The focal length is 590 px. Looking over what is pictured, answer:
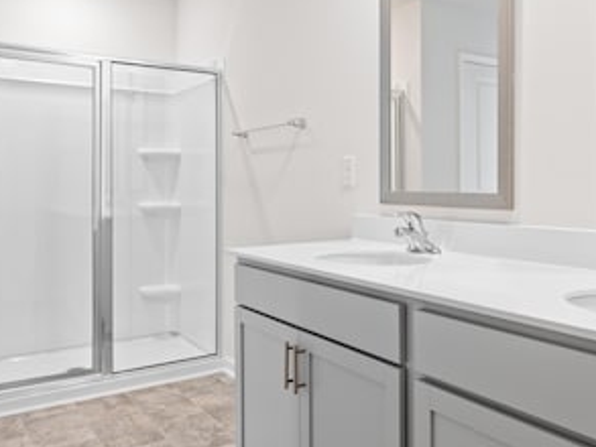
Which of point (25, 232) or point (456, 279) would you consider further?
point (25, 232)

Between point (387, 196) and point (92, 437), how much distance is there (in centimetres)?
162

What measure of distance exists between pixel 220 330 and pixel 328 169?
1.39 meters

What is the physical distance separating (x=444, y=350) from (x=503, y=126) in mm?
786

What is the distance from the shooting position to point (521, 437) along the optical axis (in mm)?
1036

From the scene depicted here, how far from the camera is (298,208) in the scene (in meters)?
2.72

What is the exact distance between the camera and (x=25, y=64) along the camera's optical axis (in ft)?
10.3

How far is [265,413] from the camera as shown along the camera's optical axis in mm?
1846

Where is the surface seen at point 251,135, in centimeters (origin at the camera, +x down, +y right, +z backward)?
(-48, -24, -312)

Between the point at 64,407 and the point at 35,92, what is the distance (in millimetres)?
1660

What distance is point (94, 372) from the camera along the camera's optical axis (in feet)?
10.5

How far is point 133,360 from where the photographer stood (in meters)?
3.38

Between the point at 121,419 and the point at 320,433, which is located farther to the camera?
the point at 121,419

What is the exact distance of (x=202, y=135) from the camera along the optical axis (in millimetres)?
3501

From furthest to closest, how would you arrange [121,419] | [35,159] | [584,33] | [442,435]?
[35,159] > [121,419] > [584,33] > [442,435]

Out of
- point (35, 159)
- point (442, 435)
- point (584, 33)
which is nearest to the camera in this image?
point (442, 435)

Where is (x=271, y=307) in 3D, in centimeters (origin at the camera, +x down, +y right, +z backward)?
(25, -7, -180)

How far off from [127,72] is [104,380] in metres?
1.66

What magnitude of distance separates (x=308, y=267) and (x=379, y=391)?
39 cm

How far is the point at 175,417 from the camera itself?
2.81 meters

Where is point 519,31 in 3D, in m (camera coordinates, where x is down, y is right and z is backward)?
(-0.56, 0.65, -1.63)

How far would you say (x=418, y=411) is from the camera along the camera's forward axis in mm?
1272
